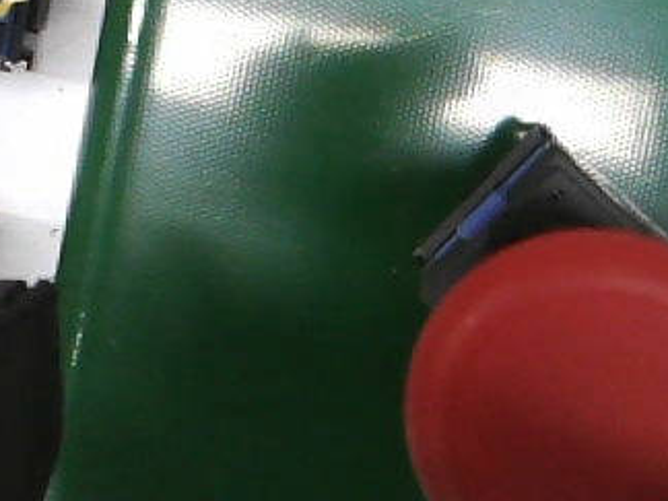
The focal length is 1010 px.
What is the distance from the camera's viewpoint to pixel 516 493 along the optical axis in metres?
0.105

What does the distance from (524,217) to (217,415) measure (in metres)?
0.070

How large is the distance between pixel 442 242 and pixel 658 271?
48mm

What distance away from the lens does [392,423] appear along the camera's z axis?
0.593 ft

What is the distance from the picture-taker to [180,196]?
0.581ft

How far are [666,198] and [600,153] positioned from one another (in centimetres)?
1.4

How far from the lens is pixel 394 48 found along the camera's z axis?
17.1 centimetres

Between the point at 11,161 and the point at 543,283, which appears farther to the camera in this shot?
the point at 11,161

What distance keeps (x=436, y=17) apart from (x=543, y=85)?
2.2cm

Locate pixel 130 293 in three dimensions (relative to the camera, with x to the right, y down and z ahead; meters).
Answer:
(-0.035, 0.007, 0.180)

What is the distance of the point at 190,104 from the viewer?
0.573 feet

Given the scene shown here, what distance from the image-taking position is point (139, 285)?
0.590 feet

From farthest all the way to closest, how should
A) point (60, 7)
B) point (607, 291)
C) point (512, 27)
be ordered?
point (60, 7) → point (512, 27) → point (607, 291)

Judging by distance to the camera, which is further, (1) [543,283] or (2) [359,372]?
(2) [359,372]

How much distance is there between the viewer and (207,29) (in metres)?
0.172

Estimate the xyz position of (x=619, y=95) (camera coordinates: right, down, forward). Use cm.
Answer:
(4.9, -2.6, 17.0)

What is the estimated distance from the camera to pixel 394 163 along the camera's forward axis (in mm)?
174

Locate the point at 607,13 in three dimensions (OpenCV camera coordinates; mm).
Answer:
(47, -40, 168)

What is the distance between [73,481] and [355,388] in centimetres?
5.1

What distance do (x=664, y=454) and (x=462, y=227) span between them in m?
0.051

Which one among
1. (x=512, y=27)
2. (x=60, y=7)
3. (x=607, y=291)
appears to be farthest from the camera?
(x=60, y=7)

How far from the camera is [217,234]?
0.178 m

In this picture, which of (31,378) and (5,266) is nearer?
(31,378)
